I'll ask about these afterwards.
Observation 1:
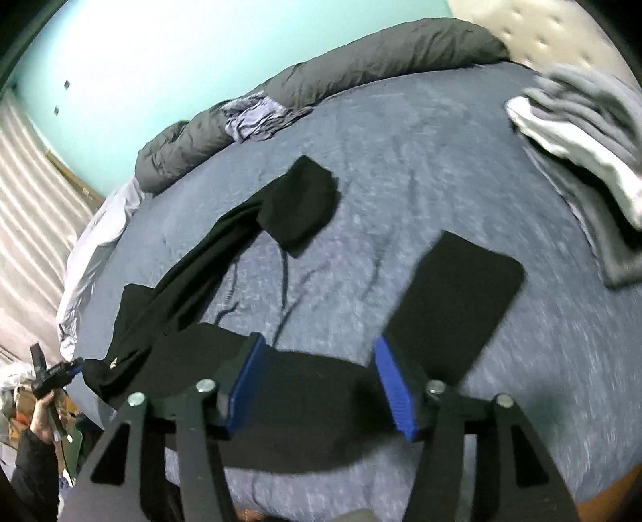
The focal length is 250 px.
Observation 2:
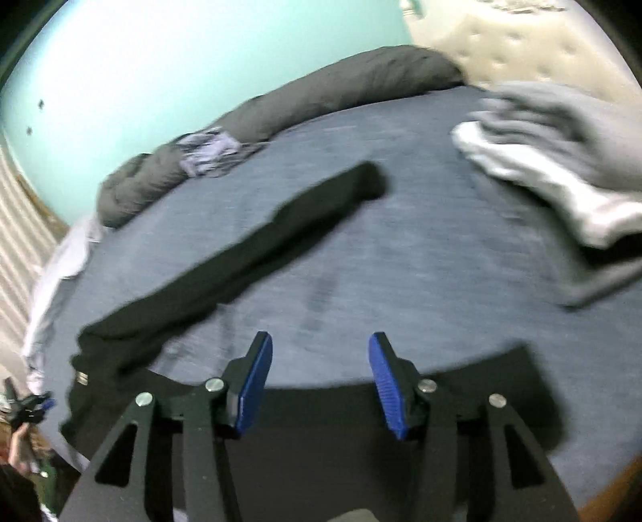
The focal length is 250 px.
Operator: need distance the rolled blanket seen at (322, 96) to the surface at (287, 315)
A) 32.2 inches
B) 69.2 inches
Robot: A) 32.2 inches
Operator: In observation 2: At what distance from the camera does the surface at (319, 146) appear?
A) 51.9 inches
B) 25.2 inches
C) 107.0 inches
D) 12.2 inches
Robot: B) 25.2 inches
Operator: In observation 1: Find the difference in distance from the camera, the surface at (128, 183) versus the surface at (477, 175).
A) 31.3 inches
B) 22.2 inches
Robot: A) 31.3 inches
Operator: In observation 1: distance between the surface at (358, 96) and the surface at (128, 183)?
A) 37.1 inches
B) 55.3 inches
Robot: B) 55.3 inches
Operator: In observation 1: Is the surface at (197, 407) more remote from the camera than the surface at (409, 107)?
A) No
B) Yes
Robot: A) No
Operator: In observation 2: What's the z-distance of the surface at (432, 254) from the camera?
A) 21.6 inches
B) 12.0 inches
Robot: B) 12.0 inches
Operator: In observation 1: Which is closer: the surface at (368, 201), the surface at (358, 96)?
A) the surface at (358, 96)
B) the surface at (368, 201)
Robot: B) the surface at (368, 201)
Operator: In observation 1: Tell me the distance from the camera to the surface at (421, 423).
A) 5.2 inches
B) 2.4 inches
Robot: B) 2.4 inches
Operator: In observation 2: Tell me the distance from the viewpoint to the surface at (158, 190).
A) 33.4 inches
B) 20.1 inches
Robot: A) 33.4 inches
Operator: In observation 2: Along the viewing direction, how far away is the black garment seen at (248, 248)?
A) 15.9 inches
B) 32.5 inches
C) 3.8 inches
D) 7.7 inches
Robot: A) 15.9 inches
